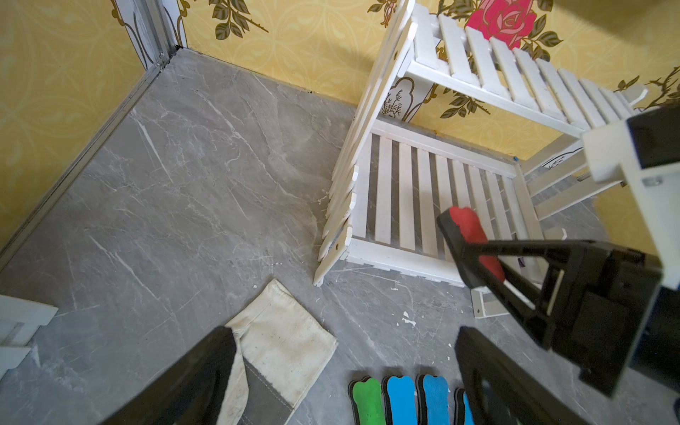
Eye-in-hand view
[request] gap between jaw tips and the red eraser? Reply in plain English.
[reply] Estimated at 18.2 centimetres.
